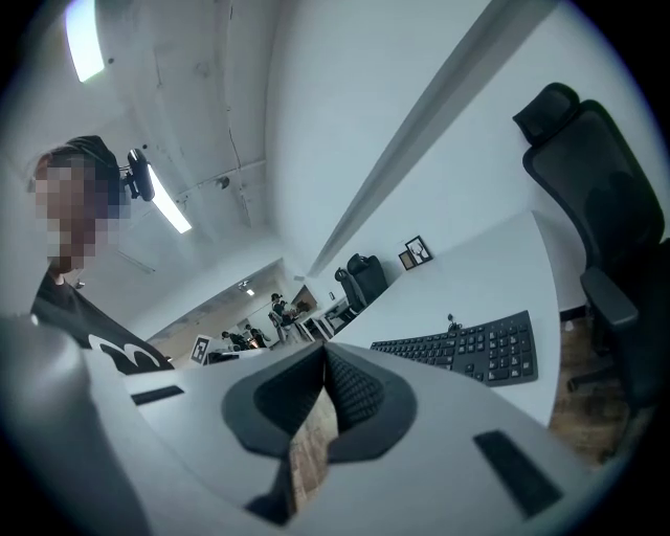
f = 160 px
Operator: Which lies at a shorter distance from the camera: pixel (239,163) or pixel (402,235)?
Robot: pixel (402,235)
Operator: Answer this for the image: pixel (424,293) closer to the camera than pixel (222,344)?
Robot: no
Operator: How far away from the viewer does pixel (449,168) sit in millimeters? Just the number.
Robot: 672
